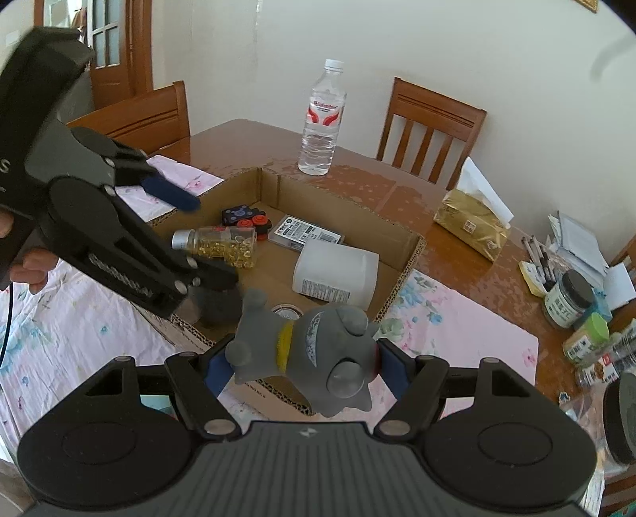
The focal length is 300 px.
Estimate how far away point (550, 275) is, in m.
0.411
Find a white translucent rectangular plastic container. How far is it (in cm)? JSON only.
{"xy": [336, 273], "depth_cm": 29.7}
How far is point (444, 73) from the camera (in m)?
0.869
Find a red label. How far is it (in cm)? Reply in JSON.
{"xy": [322, 119], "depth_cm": 45.4}
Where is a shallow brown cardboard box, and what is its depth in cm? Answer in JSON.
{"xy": [402, 254], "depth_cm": 35.7}
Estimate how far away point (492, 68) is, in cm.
75.0
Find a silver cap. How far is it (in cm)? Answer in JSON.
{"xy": [181, 239], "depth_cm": 29.5}
